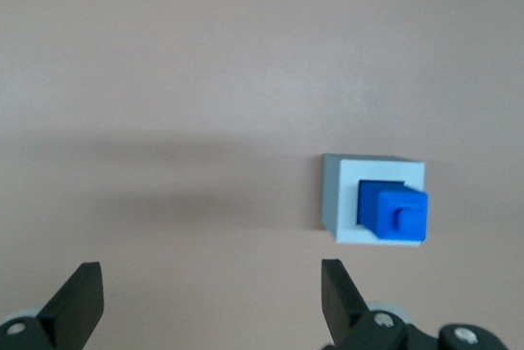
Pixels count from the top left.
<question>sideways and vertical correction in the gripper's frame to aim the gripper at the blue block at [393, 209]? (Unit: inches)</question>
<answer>5.9 in to the right, 1.6 in down</answer>
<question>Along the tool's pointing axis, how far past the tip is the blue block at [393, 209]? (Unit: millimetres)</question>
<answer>177 mm</answer>
